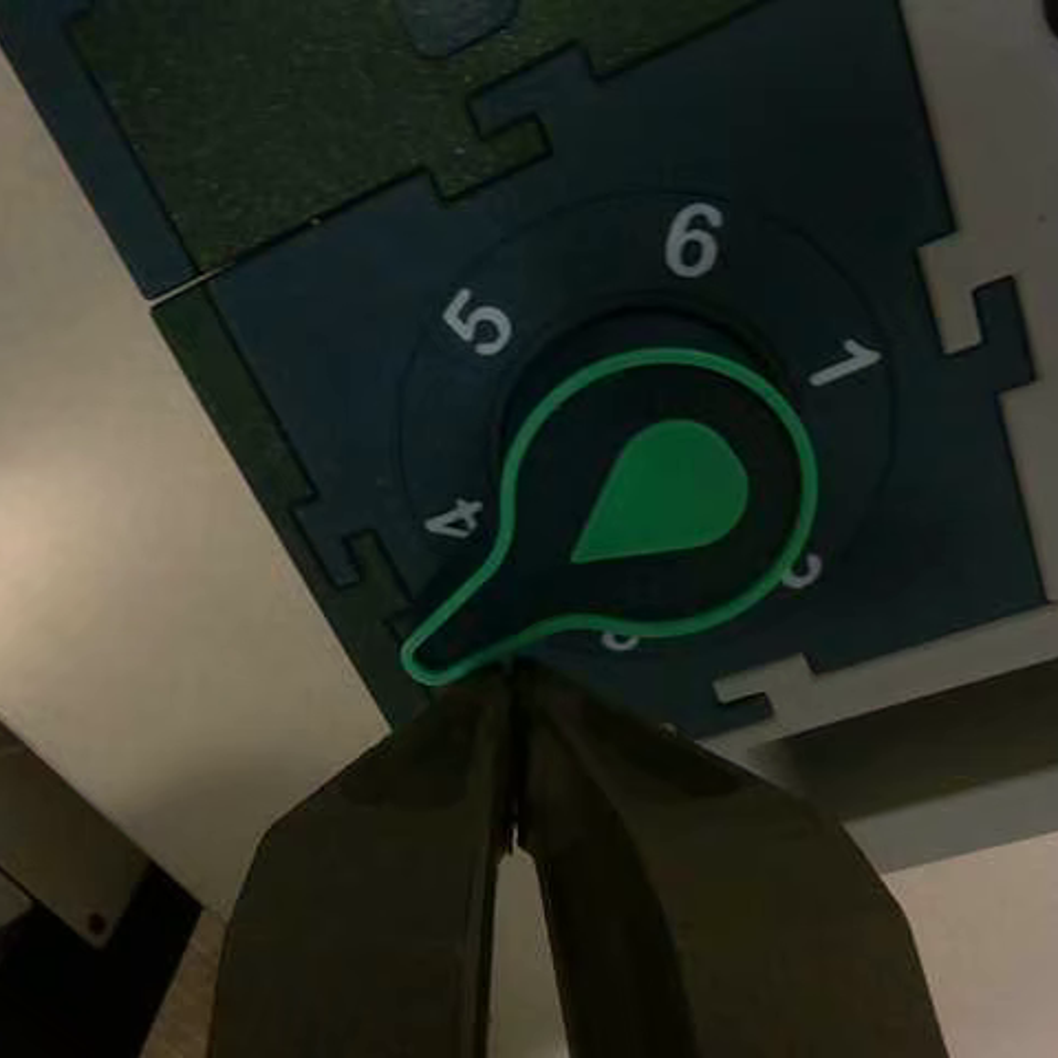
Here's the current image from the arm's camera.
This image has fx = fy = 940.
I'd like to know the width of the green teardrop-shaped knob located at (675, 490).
The green teardrop-shaped knob located at (675, 490): about 1.9cm.
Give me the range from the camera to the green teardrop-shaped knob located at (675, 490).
Maybe 12.5cm.
